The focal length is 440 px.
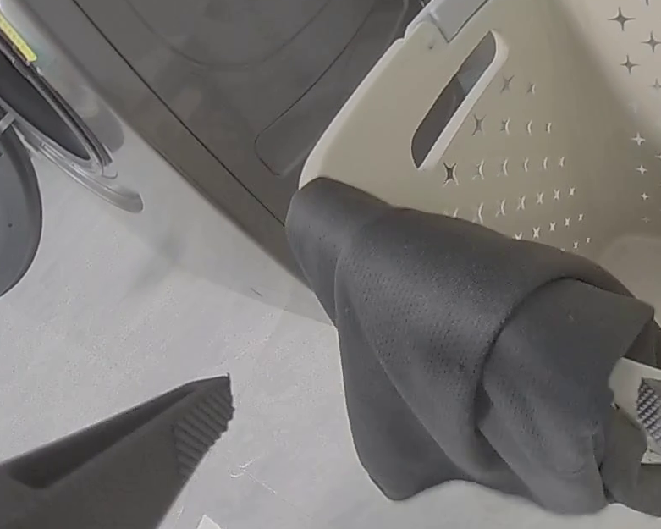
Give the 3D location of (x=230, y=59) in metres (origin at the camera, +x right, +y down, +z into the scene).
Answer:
(-0.087, -0.162, 0.336)

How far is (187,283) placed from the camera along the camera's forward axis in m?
0.88

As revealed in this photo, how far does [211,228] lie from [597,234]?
387 millimetres

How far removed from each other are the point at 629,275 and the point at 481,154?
10.59 inches

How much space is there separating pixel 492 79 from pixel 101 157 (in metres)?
0.41

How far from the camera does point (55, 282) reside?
129.1 cm

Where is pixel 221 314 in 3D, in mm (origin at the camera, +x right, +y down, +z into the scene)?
(-184, 87, 766)

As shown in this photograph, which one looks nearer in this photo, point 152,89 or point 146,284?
point 152,89

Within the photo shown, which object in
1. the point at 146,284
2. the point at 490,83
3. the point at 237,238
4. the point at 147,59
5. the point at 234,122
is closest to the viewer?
the point at 490,83

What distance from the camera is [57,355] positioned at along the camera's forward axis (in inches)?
41.25

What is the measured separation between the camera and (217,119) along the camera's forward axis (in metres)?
0.34

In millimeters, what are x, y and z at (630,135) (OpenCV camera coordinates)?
(253, -102, 306)

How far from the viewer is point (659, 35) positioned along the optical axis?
0.21 m

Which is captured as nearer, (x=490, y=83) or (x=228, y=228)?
(x=490, y=83)

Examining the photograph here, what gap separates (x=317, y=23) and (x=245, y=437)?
0.52 meters

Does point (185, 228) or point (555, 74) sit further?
point (185, 228)

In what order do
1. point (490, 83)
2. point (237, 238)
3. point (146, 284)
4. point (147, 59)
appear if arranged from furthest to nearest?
point (146, 284), point (237, 238), point (147, 59), point (490, 83)

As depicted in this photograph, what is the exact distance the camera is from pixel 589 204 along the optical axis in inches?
14.15

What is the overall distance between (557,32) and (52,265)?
1563 mm

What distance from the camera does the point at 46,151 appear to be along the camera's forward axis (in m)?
0.66

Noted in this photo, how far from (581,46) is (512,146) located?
0.10 metres

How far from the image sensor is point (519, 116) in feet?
0.88

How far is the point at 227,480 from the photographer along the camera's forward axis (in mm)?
581
